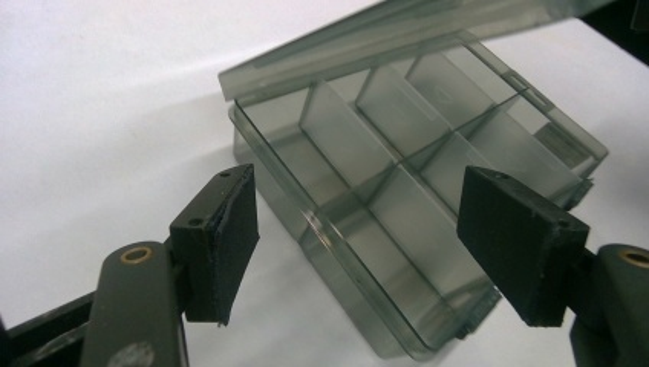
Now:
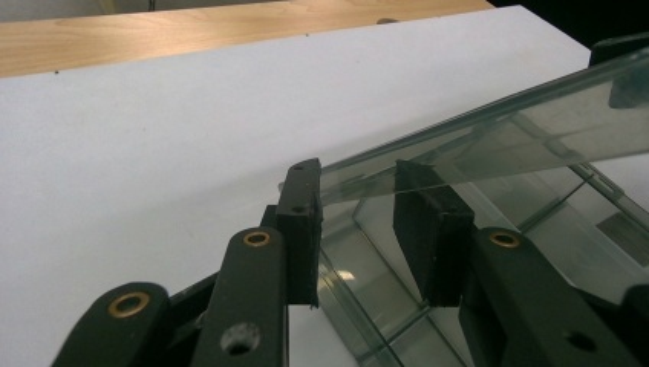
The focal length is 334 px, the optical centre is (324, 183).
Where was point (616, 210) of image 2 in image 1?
[546, 120]
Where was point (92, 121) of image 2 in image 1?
[18, 26]
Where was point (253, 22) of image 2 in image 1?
out of view
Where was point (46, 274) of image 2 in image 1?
out of view
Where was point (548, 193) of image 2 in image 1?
[485, 100]
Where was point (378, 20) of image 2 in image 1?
out of view
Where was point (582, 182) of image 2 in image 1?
[516, 94]
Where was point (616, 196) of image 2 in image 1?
[547, 108]
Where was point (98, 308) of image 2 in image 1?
on the gripper
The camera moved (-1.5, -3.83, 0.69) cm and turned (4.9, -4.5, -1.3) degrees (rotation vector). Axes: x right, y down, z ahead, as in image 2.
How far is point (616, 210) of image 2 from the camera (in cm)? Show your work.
Match in image 1: (546, 120)
Lens distortion: small
Without the rotation = (546, 120) rotated by (-4.9, 4.5, 1.3) degrees = (584, 152)
Shift in y = 152 - 210 = -58 px
Pixels from centre = 152 - 183 = -31 px
Depth = (focal length * move down - pixels from centre * move ahead) / shift = (334 * (-3.83) - (-31) * 0.69) / (-58) = (-1279.22 - (-21.39)) / (-58) = -1257.83 / (-58) = 21.7 cm
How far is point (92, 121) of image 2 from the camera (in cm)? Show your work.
Match in image 1: (18, 26)
Lens distortion: small
Without the rotation = (18, 26) rotated by (-4.9, 4.5, 1.3) degrees = (75, 62)
Shift in y = 62 - 121 = -59 px
Pixels from centre = 62 - 183 = -121 px
Depth = (focal length * move down - pixels from centre * move ahead) / shift = (334 * (-3.83) - (-121) * 0.69) / (-59) = (-1279.22 - (-83.49)) / (-59) = -1195.73 / (-59) = 20.3 cm
